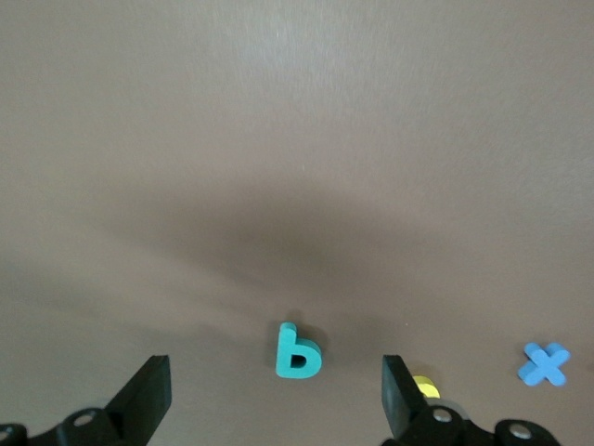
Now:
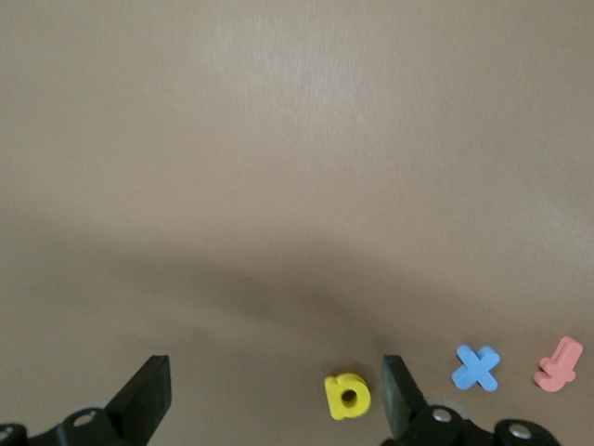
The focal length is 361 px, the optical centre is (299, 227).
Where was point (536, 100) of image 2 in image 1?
out of view
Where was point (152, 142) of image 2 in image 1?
[205, 151]
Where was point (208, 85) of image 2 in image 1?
[266, 84]
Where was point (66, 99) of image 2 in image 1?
[104, 106]
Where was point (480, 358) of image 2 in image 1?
[549, 355]
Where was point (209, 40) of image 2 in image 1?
[266, 31]
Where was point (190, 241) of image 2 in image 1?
[251, 254]
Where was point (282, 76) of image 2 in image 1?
[350, 70]
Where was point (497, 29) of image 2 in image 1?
out of view
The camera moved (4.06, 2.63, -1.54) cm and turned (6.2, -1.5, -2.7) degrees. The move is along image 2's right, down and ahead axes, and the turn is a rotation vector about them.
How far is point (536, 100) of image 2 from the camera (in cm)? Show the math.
In image 1: out of view, so can't triangulate
Estimated depth ≈ 19.2 cm
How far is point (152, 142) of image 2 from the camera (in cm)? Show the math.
In image 1: (205, 151)
Lens distortion: small
With the camera's turn undone = (205, 151) rotated by (-6.2, 1.5, 2.7) degrees = (219, 187)
Disparity in x = 219 − 152 = 67 px
Pixels from centre = 219 − 299 = -80 px
Depth = (focal length × move right − pixels from centre × move ahead) ÷ disparity = (361 × 4.06 − (-80) × (-1.54)) ÷ 67 = (1465.66 − 123.2) ÷ 67 = 1342.46 ÷ 67 = 20.0 cm
